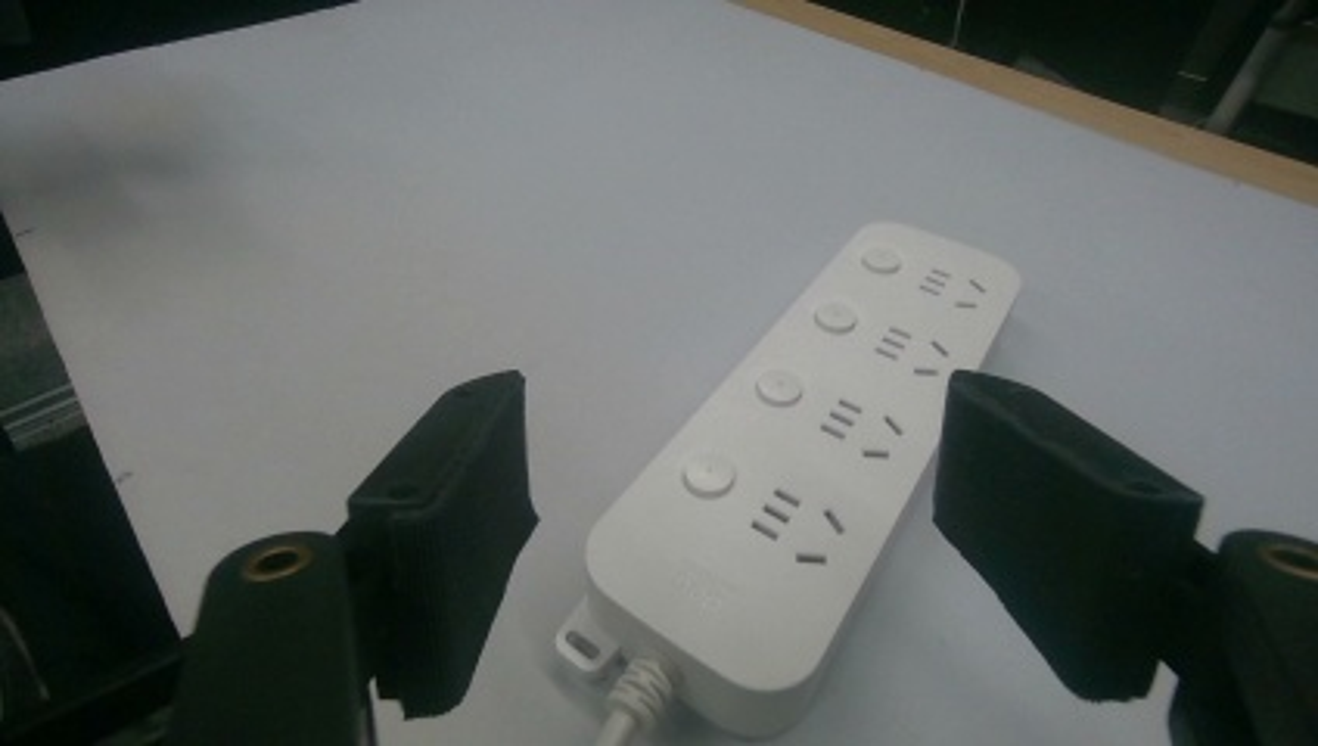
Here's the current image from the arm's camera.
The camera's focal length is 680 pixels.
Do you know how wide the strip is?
0.066 meters.
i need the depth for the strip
0.196 meters.
